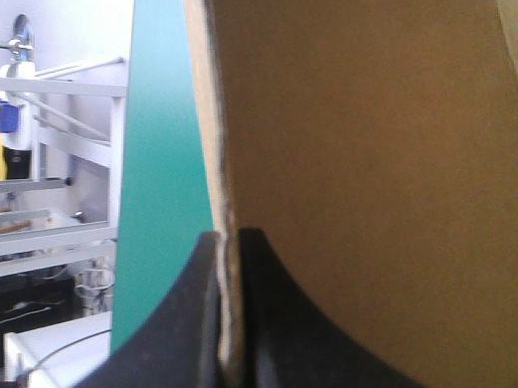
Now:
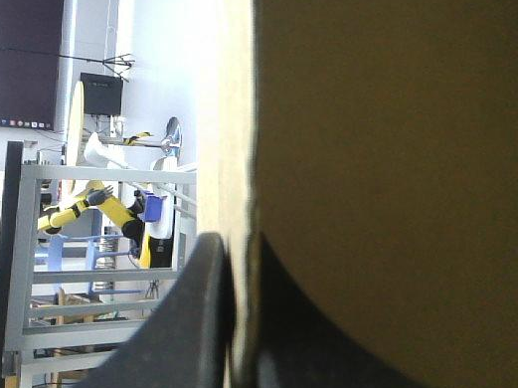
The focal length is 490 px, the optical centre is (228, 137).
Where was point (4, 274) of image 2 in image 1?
out of view
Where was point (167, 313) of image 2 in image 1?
on the gripper
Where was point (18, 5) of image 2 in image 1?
out of view
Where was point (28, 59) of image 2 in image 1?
out of view
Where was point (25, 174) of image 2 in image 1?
out of view
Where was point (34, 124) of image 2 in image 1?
out of view
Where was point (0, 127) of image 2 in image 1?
out of view
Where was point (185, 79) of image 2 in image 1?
out of view
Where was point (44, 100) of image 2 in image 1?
out of view
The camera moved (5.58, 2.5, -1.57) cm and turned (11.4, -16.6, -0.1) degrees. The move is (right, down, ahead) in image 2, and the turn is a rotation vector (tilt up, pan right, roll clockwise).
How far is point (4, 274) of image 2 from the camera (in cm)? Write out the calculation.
In image 1: out of view, so can't triangulate
Estimated depth ~ 176.8 cm
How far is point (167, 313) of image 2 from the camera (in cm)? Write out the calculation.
In image 1: it moves with the camera, so can't triangulate
Estimated depth ~ 8.1 cm
